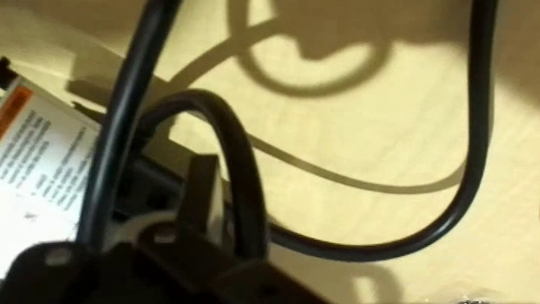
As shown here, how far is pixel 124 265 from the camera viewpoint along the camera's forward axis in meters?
0.115

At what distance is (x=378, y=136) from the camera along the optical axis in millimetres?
270

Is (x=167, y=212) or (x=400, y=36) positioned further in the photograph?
(x=167, y=212)

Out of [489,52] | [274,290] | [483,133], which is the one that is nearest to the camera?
[274,290]

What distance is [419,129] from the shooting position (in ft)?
0.861

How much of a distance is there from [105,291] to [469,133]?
17.2 cm

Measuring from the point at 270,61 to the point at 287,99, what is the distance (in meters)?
0.024

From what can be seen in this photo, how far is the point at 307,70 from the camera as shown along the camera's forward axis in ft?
0.781

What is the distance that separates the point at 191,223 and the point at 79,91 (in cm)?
16.2

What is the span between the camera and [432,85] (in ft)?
0.783

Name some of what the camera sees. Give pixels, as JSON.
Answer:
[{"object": "black cable", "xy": [481, 93]}]

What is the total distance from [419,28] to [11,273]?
0.160 m

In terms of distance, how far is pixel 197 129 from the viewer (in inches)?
10.98

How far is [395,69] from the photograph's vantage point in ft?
0.763

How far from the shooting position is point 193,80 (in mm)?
250

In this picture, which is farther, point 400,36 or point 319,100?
point 319,100

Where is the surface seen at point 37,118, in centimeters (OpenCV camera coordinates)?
(-7.8, -1.1, 20.3)

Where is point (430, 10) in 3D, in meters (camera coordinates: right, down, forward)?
(0.056, -0.049, 0.206)
